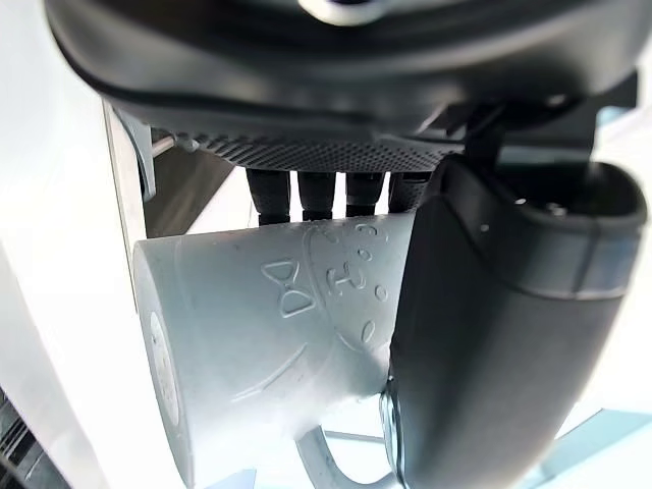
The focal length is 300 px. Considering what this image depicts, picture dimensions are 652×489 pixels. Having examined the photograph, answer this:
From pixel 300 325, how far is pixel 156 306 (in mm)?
38

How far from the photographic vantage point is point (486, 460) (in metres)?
0.067

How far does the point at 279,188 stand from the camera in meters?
0.132

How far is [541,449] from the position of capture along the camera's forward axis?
65 millimetres

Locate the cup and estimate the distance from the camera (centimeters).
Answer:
(255,366), 7.9 centimeters

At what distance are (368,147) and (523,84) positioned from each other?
34mm

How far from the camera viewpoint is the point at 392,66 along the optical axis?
0.044 m

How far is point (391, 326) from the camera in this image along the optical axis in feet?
0.306

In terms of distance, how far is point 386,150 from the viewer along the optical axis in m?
0.074

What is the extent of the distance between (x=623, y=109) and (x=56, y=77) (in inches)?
7.45

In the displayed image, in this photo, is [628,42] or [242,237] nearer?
[628,42]

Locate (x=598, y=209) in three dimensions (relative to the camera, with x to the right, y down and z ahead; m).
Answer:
(0.040, -0.008, 0.047)

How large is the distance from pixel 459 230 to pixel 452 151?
0.082 feet

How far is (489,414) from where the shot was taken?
2.38 inches

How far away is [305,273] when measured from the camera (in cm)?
9.3

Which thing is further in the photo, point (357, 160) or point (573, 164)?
point (357, 160)

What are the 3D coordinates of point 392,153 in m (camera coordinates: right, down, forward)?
(0.013, -0.026, 0.076)

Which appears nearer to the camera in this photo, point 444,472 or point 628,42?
point 628,42
